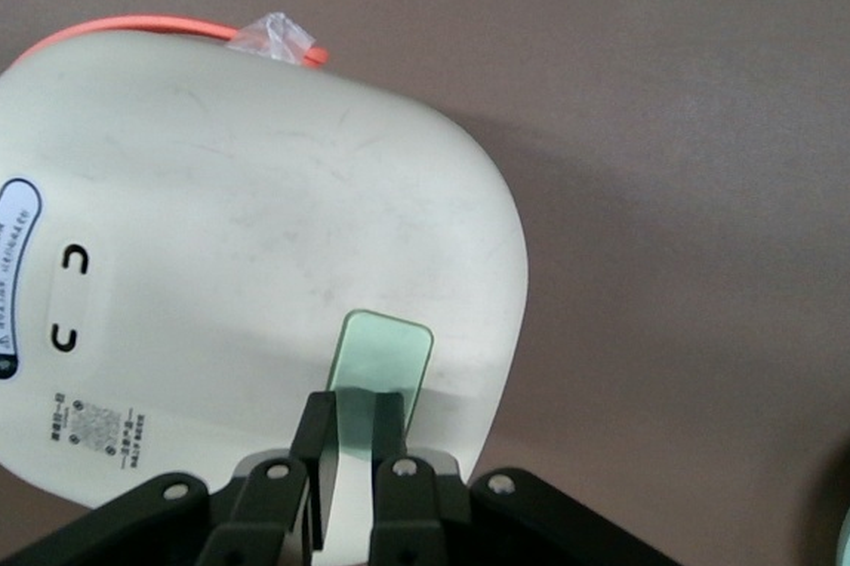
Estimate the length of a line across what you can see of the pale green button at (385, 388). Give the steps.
Real size ≈ 2.5 cm
Edges: (331, 373), (417, 397)
Apparent size = sqrt((417 - 331)^2 + (397 - 373)^2) = 89 px
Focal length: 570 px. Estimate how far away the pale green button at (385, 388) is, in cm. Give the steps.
Distance from the camera = focal length * real size / apparent size = 570 * 2.5 / 89 = 16.0 cm
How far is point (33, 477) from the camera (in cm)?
18.6
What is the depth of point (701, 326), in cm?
33.3
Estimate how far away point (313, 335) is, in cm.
16.1
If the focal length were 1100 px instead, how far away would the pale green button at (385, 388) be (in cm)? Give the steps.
Distance from the camera = focal length * real size / apparent size = 1100 * 2.5 / 89 = 30.9 cm
